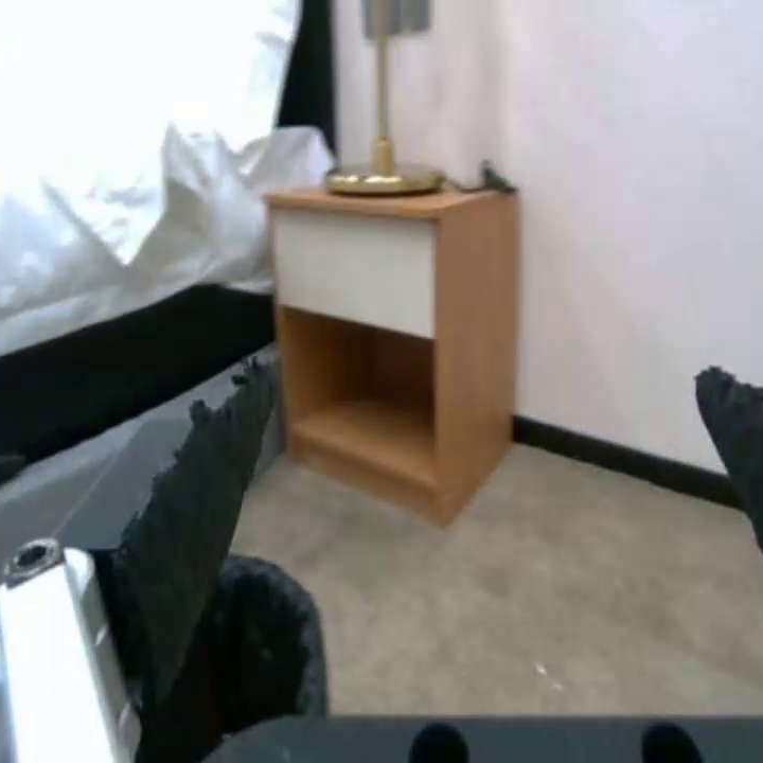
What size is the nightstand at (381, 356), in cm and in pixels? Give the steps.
Real size ≈ 49.2 cm
Edges: (283, 355), (514, 358)
Apparent size = √((514 − 283)² + (358 − 355)²) = 231 px
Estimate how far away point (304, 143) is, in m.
1.21
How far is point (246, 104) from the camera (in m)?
1.06
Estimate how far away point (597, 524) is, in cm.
96.1
